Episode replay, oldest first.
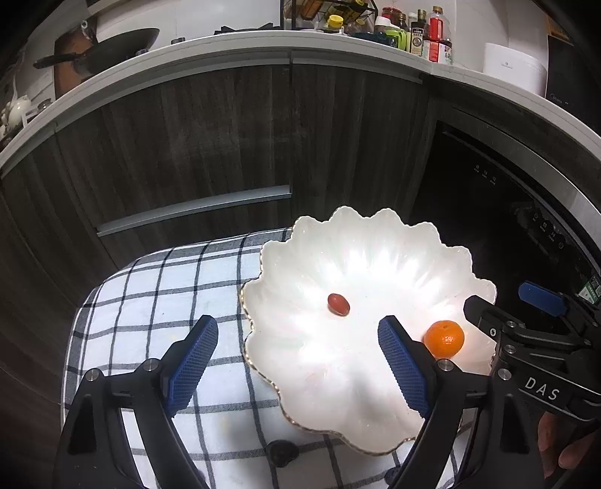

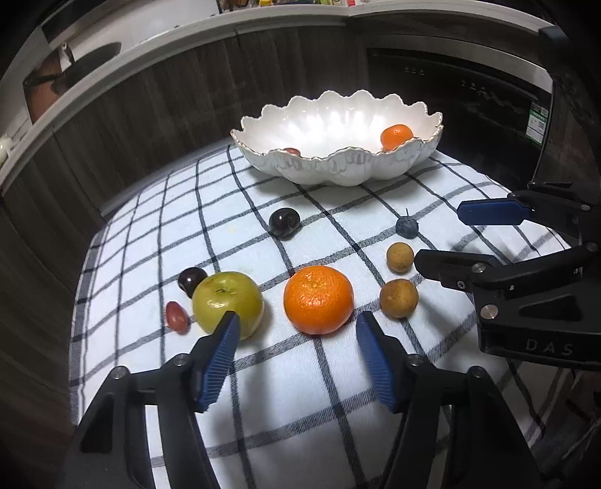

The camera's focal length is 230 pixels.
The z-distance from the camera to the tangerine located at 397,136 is 253 millimeters.
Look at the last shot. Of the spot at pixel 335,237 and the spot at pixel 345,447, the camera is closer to the spot at pixel 345,447.
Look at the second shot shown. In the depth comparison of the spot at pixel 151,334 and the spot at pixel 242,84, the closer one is the spot at pixel 151,334.
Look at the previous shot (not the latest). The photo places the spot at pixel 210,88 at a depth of 357 millimeters.
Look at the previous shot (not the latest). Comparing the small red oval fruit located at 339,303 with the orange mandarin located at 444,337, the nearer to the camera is the orange mandarin.
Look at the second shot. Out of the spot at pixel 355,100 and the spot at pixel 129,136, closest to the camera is the spot at pixel 355,100.
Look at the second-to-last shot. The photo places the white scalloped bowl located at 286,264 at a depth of 270 millimeters.
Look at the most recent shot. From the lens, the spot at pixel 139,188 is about 568 millimeters away.
